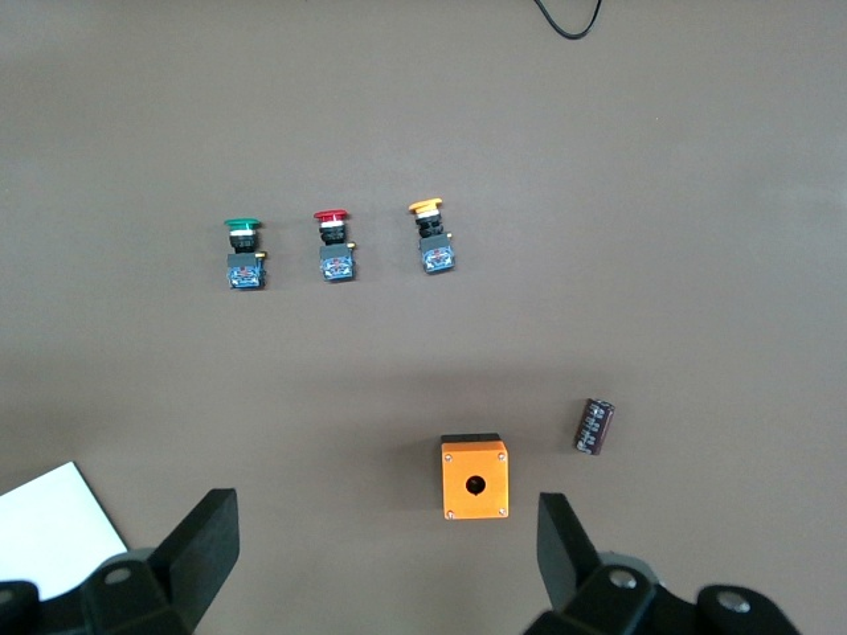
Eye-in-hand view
The real width of the orange block is roughly 7.0 cm.
